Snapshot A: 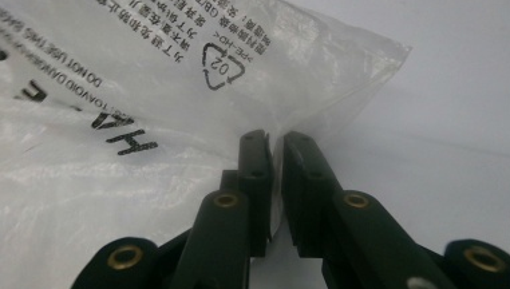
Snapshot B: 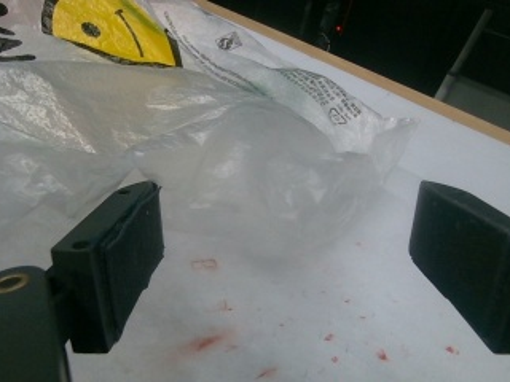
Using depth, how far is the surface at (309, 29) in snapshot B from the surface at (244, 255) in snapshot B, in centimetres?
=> approx 187.5cm
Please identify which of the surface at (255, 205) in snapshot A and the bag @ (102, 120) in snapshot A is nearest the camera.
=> That would be the surface at (255, 205) in snapshot A.
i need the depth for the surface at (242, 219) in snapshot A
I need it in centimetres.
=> 6.4cm from the camera.
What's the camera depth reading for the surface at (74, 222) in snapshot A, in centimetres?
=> It's about 11.6cm away.
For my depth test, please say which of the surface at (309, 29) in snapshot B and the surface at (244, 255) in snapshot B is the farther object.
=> Probably the surface at (309, 29) in snapshot B.
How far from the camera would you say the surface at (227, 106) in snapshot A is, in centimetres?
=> The depth is 13.5cm.
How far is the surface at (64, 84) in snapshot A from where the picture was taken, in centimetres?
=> Around 13.4cm.
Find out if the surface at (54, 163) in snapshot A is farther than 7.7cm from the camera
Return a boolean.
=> True
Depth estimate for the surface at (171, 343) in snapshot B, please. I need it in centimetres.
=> About 15.4cm from the camera.
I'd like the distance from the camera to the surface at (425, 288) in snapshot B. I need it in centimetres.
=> It's 20.2cm away.
